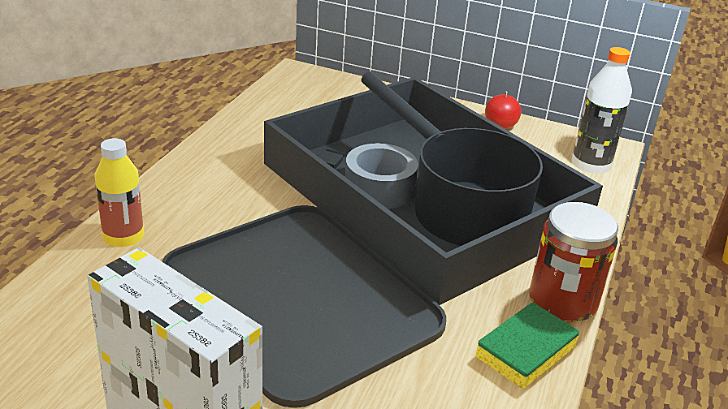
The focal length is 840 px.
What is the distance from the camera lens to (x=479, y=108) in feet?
4.954

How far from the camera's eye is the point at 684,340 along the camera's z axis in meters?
2.408

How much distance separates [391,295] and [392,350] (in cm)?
9.7

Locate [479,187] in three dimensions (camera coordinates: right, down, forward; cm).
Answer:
(17.5, -2.5, 127.6)

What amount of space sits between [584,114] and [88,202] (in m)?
1.919

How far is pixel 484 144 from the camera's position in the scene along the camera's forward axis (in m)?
1.249

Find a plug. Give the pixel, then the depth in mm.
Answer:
[331, 157], 1308 mm

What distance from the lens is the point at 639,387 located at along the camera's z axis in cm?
224.1

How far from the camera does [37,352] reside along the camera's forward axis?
0.941m

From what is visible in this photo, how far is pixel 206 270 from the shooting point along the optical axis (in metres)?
1.076

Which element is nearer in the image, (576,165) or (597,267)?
(597,267)

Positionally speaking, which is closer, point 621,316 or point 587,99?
point 587,99

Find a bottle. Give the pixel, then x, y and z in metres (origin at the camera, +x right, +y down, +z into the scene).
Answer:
[119,195], at (-0.309, -0.011, 1.065)

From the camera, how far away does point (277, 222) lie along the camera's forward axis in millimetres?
1173

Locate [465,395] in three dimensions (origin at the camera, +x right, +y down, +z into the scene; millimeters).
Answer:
(113, 211, 932)

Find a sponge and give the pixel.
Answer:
(526, 344)

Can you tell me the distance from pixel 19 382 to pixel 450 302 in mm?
507

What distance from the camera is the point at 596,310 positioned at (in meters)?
1.052

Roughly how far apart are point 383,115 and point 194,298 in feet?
2.420

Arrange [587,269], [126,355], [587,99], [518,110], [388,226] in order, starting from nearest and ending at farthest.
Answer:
[126,355] → [587,269] → [388,226] → [587,99] → [518,110]
